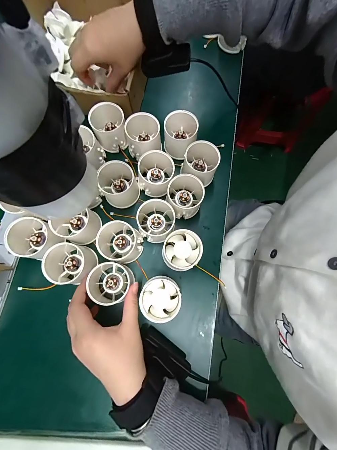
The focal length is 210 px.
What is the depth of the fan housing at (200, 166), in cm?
32.8
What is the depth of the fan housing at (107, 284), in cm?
27.8
